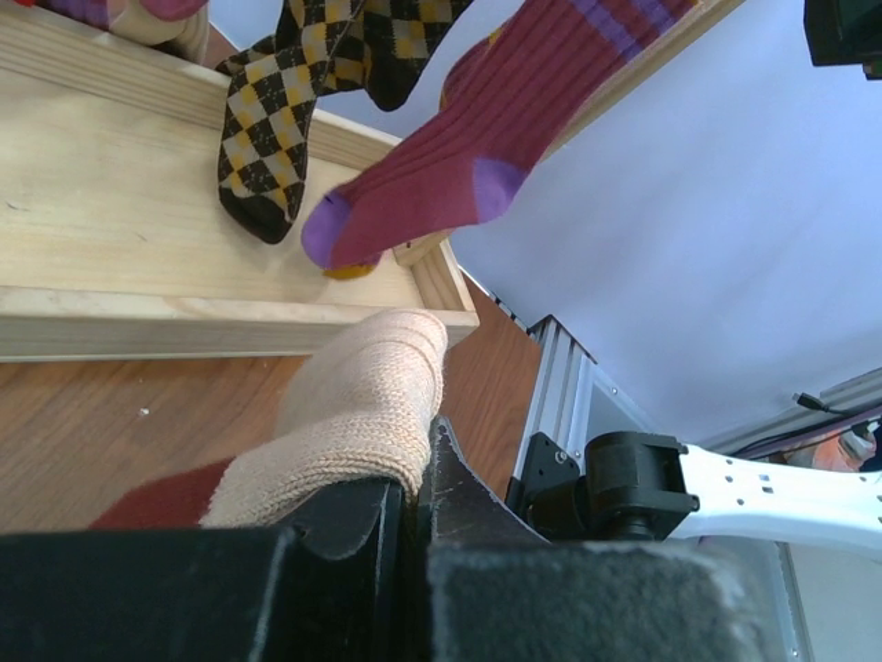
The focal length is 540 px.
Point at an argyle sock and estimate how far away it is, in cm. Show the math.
Location: (273, 88)
Edge pixels: (227, 93), (310, 119)
Size in the image = √((310 - 227)² + (119 - 93)²) = 87 px
Real size ≈ 6.6 cm
Distance = focal length × real size / size in the image = 540 × 6.6 / 87 = 41.0 cm
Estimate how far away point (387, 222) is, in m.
0.377
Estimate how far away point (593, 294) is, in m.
0.688
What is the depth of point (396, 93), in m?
0.408
